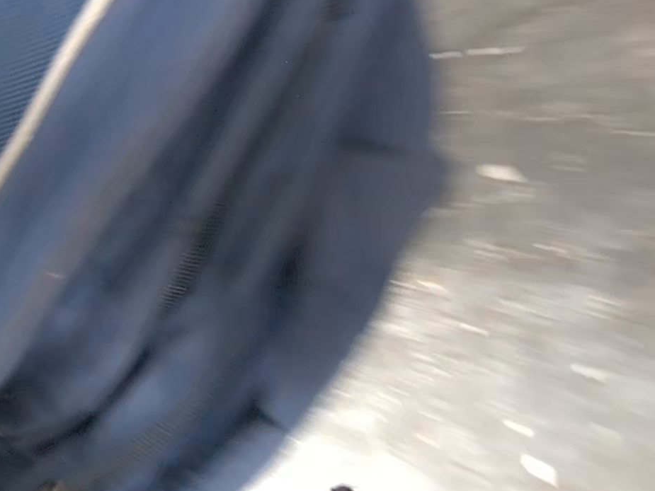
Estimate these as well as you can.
Which of the two, the spot at 67,32 or the spot at 473,139, is further from the camera?
spot at 473,139
Estimate depth: the spot at 449,81. Answer in metres. Round it. Number only.
0.22
Estimate the real-world distance between the spot at 473,139 and the spot at 100,363. Answer in metres. Round it. Number only.
0.17
